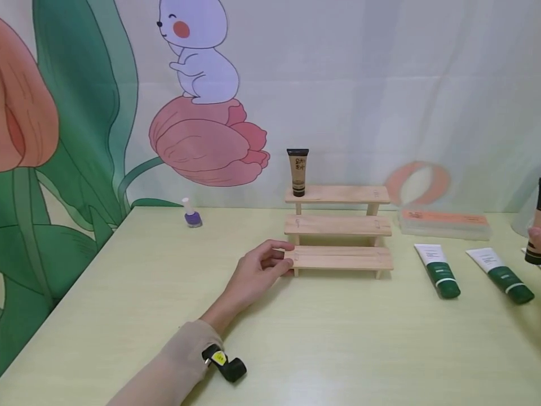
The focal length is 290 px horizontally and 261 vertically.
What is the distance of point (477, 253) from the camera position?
1.781 ft

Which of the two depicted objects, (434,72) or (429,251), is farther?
(429,251)

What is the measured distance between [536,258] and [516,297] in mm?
137

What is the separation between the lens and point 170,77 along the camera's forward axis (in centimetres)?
51.0

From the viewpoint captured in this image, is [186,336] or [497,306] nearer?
[186,336]

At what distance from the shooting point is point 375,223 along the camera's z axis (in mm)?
540

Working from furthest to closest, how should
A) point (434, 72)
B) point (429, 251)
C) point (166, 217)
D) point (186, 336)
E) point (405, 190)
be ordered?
point (166, 217)
point (405, 190)
point (429, 251)
point (434, 72)
point (186, 336)

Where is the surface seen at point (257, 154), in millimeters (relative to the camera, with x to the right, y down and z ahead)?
(-26, -111, 611)

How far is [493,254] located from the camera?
1.750ft

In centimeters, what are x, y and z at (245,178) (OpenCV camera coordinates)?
(-5.6, -6.2, 67.0)

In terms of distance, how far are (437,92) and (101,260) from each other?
0.743 metres

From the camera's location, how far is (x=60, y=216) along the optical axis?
569mm

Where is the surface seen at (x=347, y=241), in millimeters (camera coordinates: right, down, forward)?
(168, 94, 624)

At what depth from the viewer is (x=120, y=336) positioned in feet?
1.568

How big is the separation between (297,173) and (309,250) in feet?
0.540

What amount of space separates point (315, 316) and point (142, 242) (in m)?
0.419

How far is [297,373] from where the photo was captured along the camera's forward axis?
418 mm

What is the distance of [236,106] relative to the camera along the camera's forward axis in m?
0.540

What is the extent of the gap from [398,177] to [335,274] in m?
0.272

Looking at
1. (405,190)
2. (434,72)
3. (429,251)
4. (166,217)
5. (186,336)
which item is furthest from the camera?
(166,217)

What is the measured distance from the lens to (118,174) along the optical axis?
705 millimetres

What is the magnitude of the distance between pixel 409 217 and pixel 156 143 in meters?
0.570
